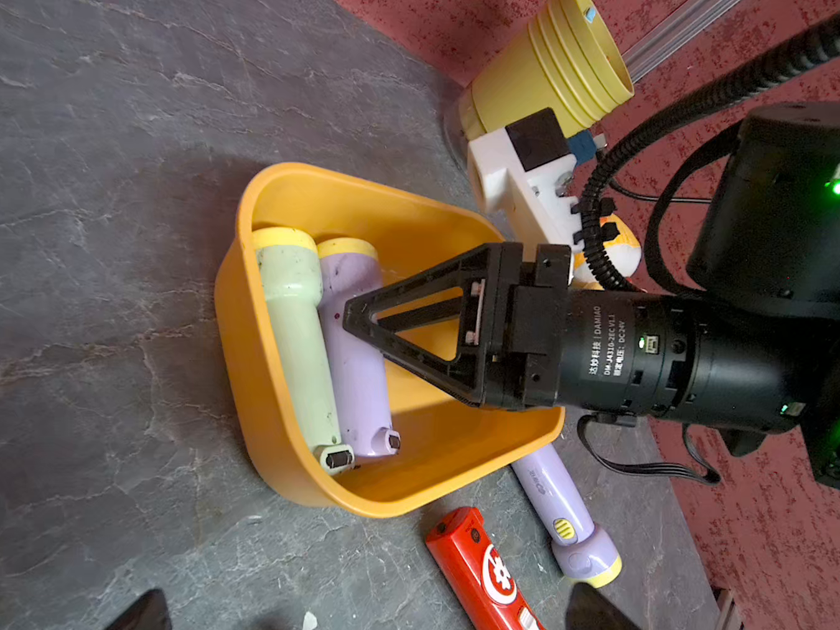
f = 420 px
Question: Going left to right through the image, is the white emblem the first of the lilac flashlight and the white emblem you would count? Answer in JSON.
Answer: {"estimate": "no"}

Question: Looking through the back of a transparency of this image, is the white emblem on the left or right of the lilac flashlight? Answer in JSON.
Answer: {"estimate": "left"}

